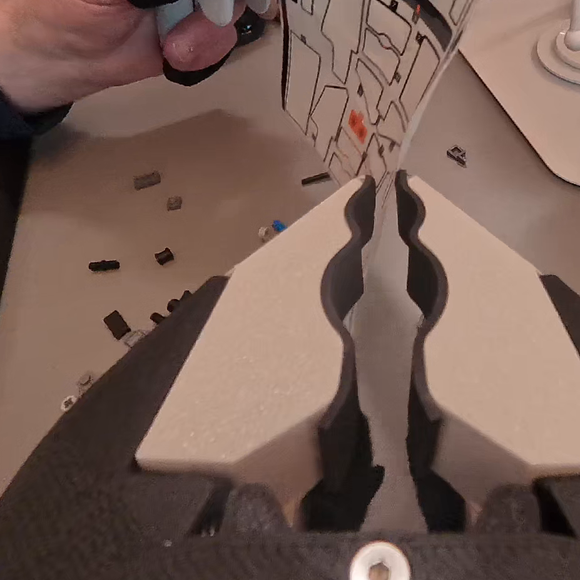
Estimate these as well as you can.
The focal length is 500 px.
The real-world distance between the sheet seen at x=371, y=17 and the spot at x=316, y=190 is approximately 14.2 cm.
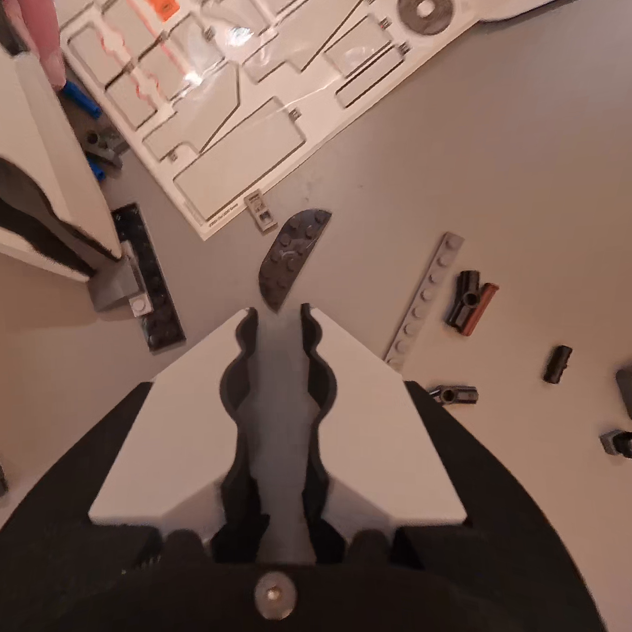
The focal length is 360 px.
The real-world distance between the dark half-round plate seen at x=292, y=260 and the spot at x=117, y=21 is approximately 12.9 cm.
